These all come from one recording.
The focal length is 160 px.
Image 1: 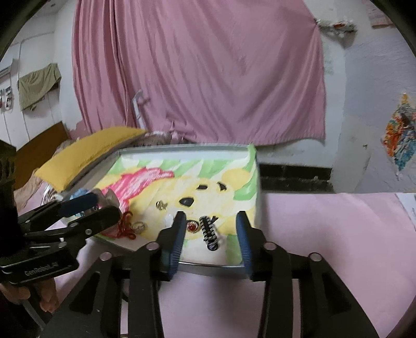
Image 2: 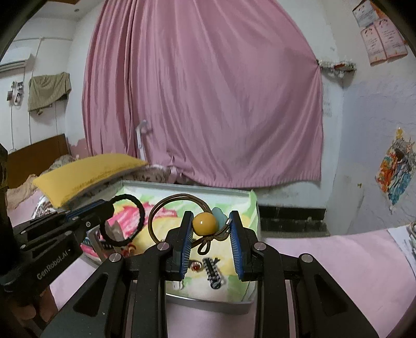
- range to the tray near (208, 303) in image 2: 0.113 m
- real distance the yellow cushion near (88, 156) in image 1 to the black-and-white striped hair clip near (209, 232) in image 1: 0.623 m
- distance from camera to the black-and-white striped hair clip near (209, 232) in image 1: 0.178 m
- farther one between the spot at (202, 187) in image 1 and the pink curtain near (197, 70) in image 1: the pink curtain near (197, 70) in image 1
